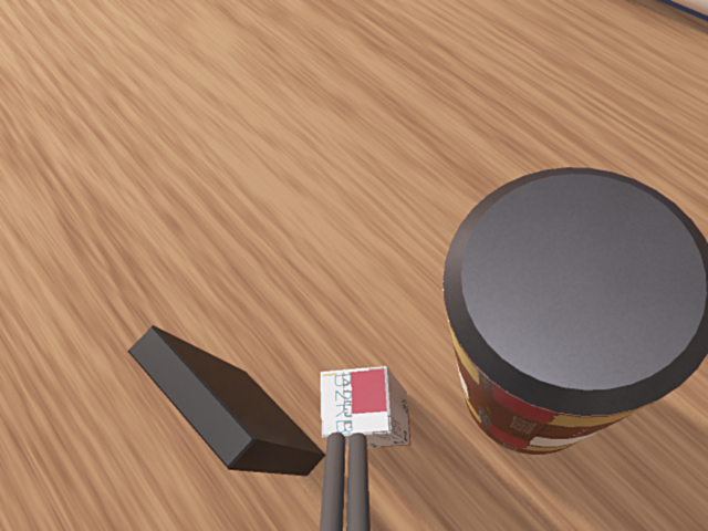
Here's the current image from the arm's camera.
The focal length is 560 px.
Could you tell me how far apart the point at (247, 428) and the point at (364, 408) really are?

4.0 centimetres.

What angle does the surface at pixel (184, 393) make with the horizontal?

0°.

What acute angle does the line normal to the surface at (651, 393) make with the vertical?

45°.

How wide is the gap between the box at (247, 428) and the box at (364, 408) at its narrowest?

1.3 centimetres.

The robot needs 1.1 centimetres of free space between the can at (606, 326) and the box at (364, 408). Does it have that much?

Yes.

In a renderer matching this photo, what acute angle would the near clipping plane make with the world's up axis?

65°.

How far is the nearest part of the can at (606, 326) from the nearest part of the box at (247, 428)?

6.3 centimetres.

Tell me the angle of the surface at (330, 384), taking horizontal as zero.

0°.

